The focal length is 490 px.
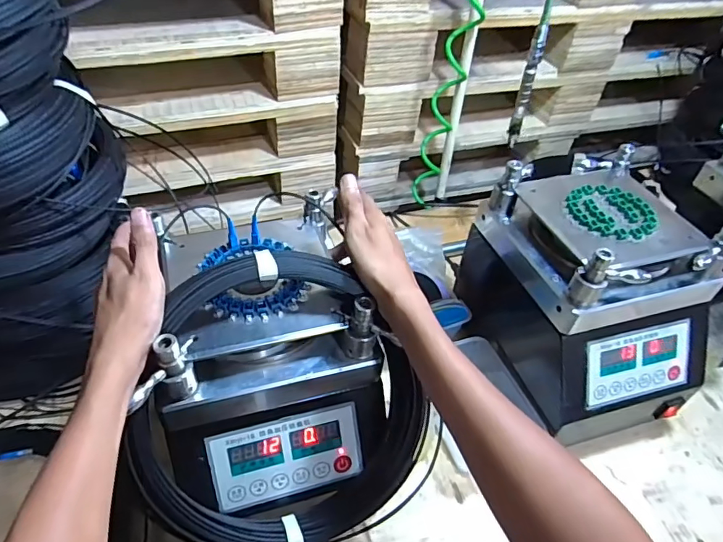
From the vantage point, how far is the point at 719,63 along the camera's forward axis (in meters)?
1.076

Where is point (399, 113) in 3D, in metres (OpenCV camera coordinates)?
(0.072, -0.310, 0.998)

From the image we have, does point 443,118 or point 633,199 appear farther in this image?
point 443,118

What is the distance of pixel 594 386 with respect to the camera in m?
0.607

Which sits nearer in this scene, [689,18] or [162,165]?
[162,165]

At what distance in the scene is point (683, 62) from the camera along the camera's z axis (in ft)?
3.805

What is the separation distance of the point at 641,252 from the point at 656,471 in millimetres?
313

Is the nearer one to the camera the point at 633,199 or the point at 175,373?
the point at 175,373

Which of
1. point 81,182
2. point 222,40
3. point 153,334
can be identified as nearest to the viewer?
point 153,334

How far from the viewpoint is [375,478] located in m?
0.491

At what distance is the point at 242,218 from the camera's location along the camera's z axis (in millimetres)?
1045

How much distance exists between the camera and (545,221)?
60.7 cm

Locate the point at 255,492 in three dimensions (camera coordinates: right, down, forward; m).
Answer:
(-0.108, 0.226, 0.484)

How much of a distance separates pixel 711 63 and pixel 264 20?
935 millimetres

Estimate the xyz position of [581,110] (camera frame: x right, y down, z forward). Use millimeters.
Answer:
(504, -369, 1188)

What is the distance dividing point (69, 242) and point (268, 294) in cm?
31.5

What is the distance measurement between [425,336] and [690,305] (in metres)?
0.421

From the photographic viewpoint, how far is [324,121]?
0.977m

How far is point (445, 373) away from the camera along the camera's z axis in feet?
1.256

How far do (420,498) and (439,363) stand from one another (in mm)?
321

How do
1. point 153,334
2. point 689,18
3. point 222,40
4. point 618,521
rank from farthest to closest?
point 689,18 > point 222,40 > point 153,334 > point 618,521

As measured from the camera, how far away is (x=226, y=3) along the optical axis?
108.5cm

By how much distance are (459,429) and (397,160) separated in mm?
792
